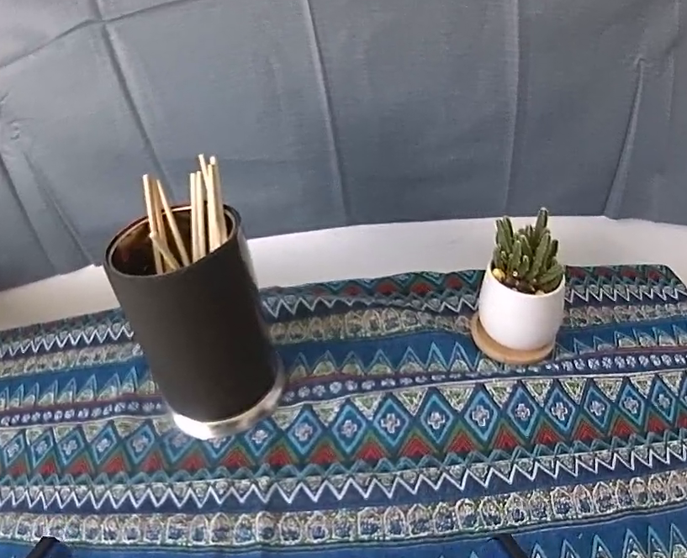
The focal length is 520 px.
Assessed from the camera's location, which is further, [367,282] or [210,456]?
[367,282]

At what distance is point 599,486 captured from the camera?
343mm

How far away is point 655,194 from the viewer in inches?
23.63

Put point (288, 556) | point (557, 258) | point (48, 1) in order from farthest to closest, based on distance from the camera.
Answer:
1. point (557, 258)
2. point (48, 1)
3. point (288, 556)

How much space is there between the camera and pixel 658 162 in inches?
22.57

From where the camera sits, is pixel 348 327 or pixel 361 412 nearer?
pixel 361 412

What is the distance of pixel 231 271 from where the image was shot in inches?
14.09

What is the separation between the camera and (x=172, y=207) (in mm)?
409

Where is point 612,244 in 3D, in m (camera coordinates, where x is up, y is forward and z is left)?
(0.065, 0.647, -0.370)

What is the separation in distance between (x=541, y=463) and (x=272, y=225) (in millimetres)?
416

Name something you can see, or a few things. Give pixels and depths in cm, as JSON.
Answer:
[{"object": "black cylindrical holder", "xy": [198, 336], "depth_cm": 36.2}, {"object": "patterned tablecloth", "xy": [356, 477], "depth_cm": 36.9}, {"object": "white pot", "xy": [524, 298], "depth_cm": 41.6}]

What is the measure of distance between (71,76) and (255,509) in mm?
493

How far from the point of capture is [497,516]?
13.24 inches

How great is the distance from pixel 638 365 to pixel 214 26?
0.524 meters

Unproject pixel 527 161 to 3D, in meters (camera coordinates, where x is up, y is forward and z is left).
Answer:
(0.147, 0.585, -0.220)

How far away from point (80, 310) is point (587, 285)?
67.9cm

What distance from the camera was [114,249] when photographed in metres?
0.372

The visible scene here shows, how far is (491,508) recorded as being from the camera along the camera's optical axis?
1.119ft
